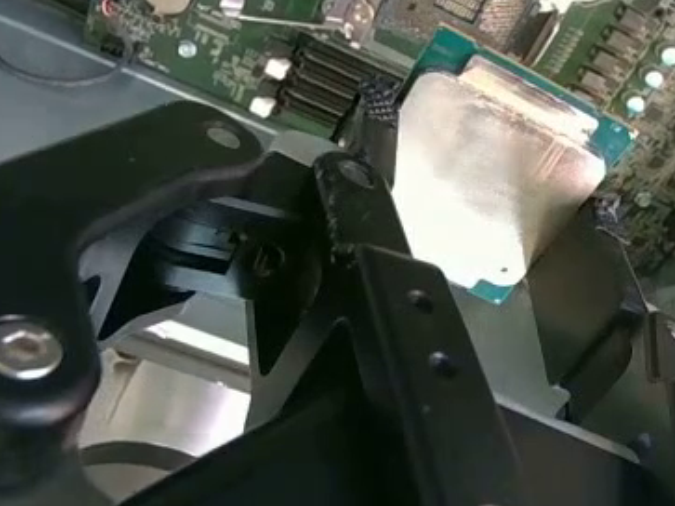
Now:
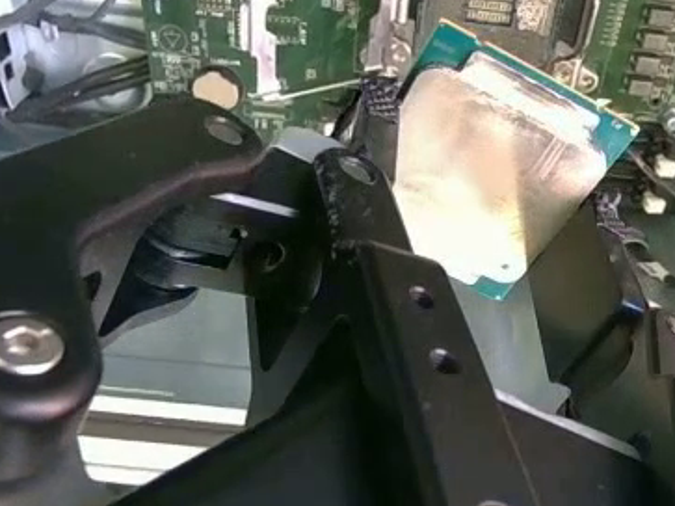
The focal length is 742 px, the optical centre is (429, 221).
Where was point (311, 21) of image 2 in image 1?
out of view
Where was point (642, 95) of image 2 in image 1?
hidden
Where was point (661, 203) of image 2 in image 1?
hidden
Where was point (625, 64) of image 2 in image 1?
hidden
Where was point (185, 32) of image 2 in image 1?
out of view
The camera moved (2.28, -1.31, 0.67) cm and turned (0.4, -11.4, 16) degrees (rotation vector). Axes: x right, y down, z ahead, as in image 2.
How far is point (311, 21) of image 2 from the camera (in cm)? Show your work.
Same point in image 1: out of view, so can't triangulate
Estimated depth ≈ 30.7 cm
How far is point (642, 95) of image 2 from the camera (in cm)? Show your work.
Same point in image 1: hidden, so can't triangulate
Estimated depth ≈ 32.1 cm
